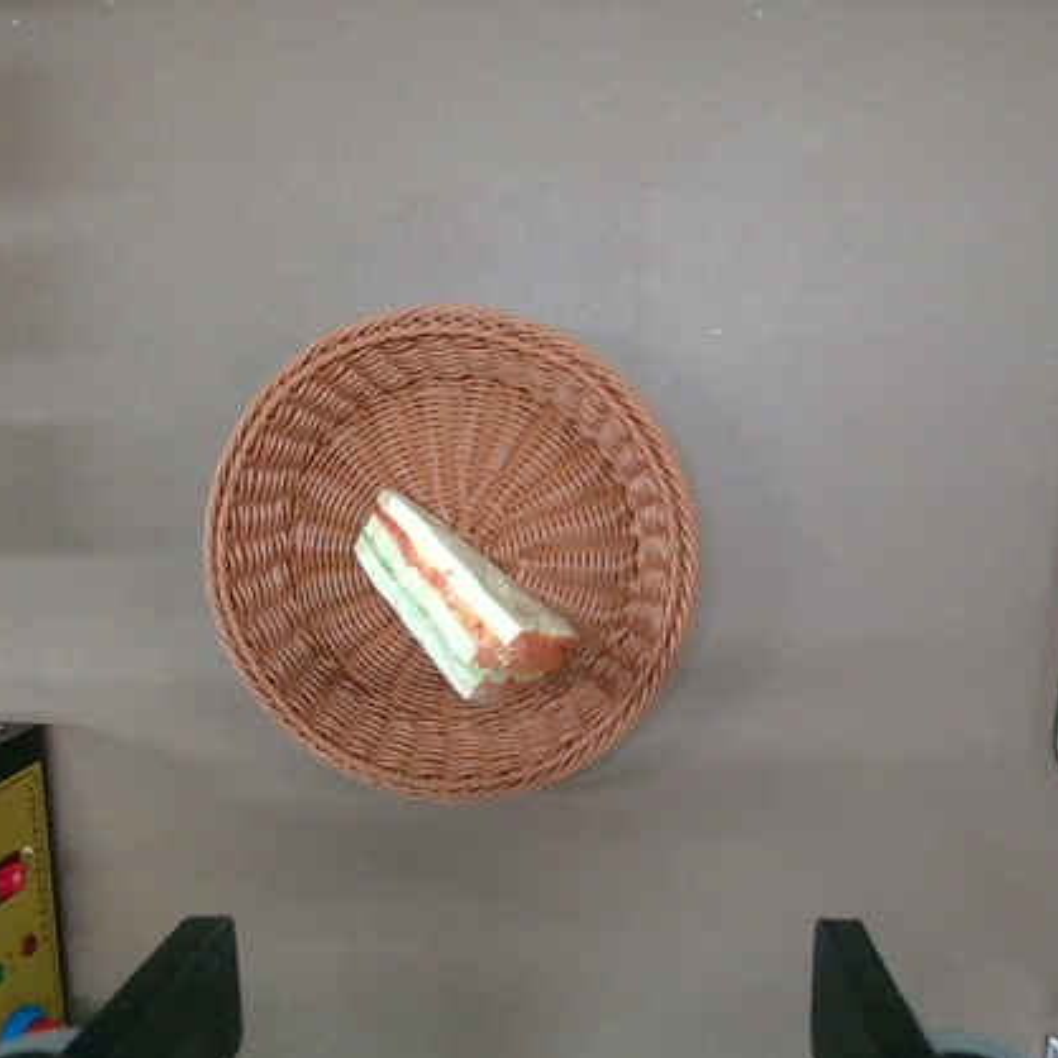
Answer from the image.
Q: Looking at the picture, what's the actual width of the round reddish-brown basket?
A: 29.2 cm
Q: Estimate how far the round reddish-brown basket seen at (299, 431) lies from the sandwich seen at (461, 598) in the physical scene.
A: 15.8 cm
